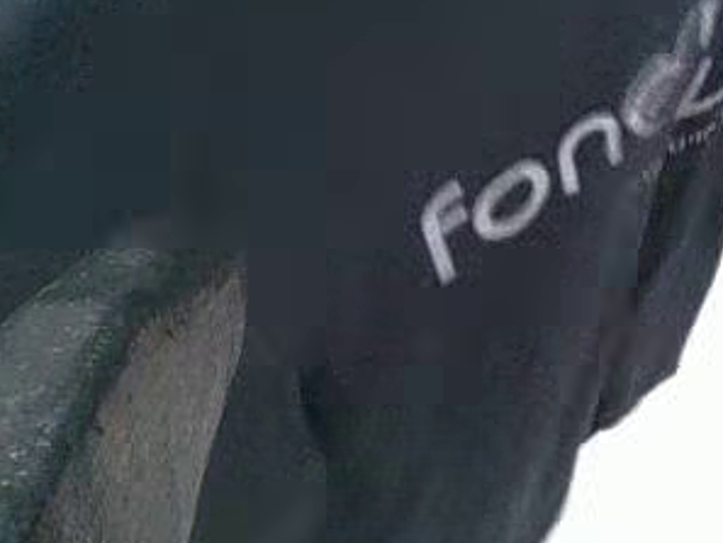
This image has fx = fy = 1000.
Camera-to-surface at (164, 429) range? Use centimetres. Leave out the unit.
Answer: 8.1
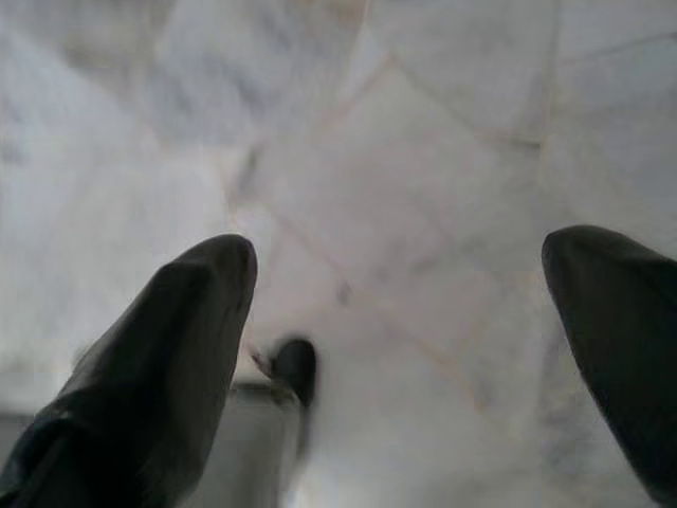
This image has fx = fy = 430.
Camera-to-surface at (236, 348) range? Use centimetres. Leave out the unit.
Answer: 8.2
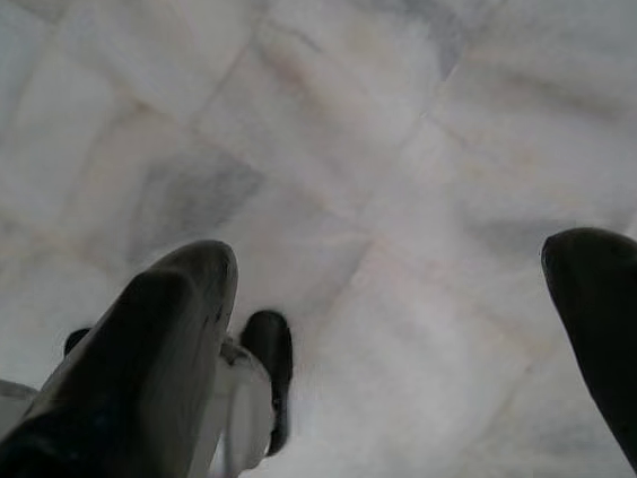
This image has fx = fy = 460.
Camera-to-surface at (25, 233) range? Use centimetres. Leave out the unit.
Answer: 66.6
